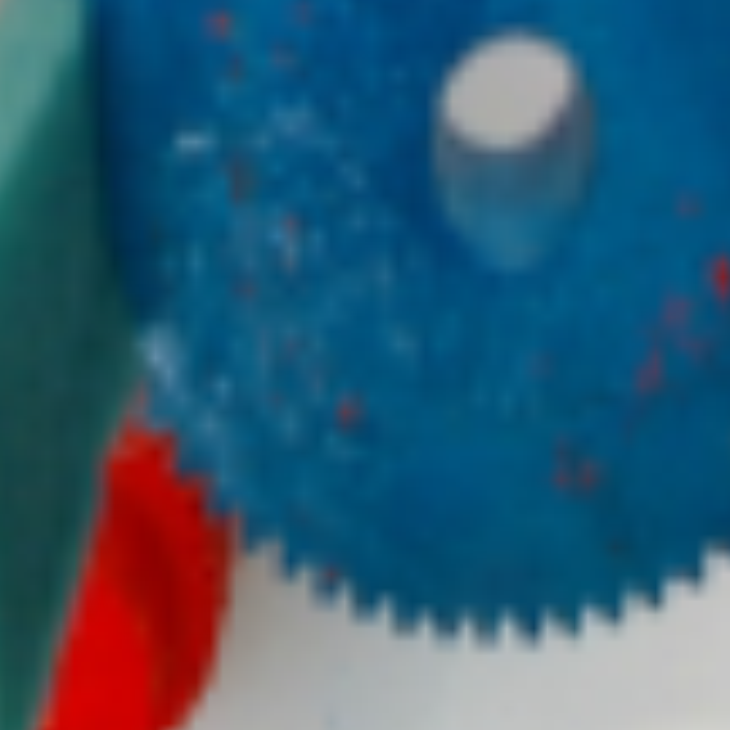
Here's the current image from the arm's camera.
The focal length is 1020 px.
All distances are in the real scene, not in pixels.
The distance of point (277, 709) from point (574, 682) is about 105 mm.
The camera's distance to point (682, 60) comes out to 94 mm.
The camera is separated from point (277, 709) by 345 mm.
From the lens, point (358, 696) is about 348 mm away.
